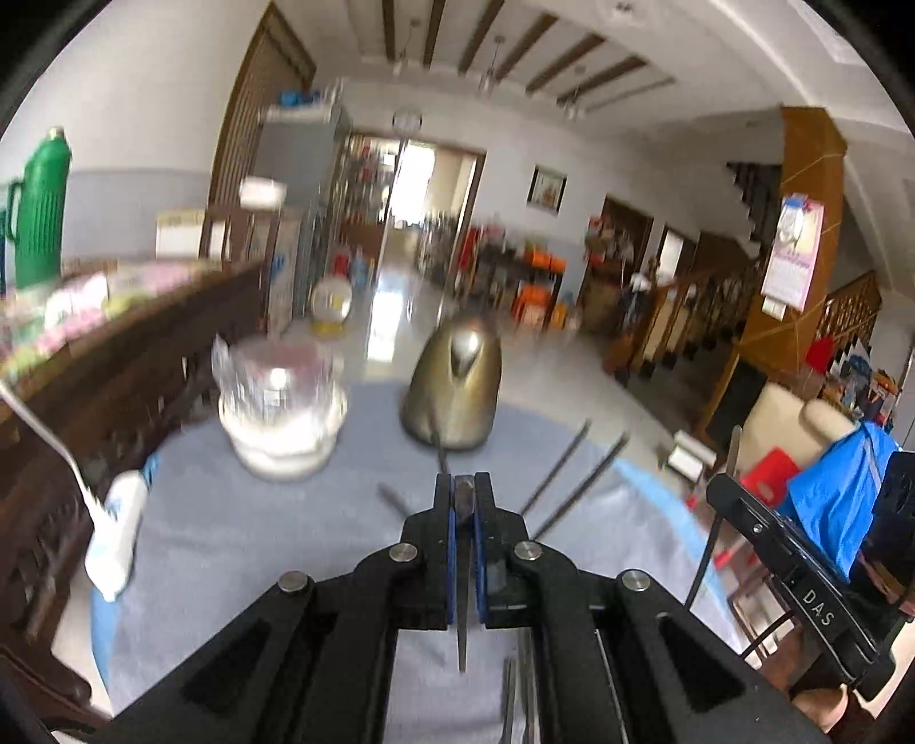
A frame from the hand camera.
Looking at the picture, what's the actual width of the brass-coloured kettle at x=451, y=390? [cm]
Approximately 13.8cm

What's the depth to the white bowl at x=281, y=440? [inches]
Approximately 15.4in

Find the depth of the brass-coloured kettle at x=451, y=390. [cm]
Approximately 54.0cm

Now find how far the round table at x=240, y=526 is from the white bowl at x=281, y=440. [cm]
Approximately 11.9cm

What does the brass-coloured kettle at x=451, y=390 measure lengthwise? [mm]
Approximately 202mm

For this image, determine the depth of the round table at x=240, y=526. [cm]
Approximately 33.5cm

